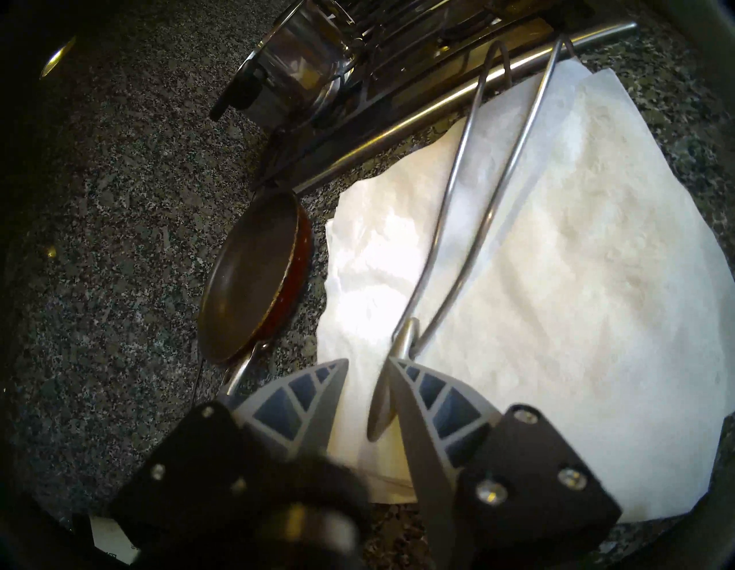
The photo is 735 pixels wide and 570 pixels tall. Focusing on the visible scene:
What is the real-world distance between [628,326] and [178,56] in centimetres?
69.5

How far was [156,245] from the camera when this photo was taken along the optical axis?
362 millimetres

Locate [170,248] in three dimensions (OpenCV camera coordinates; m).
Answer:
(-0.286, -0.056, 0.378)

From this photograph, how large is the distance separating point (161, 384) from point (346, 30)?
519mm

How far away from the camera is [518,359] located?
92 mm

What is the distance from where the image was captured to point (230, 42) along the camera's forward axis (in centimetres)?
50.0

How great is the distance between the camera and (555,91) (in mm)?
106

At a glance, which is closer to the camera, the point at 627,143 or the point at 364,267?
the point at 627,143

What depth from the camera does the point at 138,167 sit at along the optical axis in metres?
0.352

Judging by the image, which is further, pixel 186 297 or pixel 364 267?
pixel 186 297

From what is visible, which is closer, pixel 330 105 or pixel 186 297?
pixel 330 105

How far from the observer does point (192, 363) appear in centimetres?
37.6

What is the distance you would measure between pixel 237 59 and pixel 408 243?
65.9 centimetres

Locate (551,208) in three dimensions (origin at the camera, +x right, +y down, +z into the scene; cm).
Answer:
(7.0, -3.0, 9.9)

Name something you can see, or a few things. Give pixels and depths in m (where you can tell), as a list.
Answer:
- leaf-shaped weight [382, 413]
- frying pan [250, 274]: 0.349 m
- napkin [576, 278]: 0.086 m

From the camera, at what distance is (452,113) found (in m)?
0.232

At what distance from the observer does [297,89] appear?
31.1 centimetres

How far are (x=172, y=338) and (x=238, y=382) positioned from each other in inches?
8.47
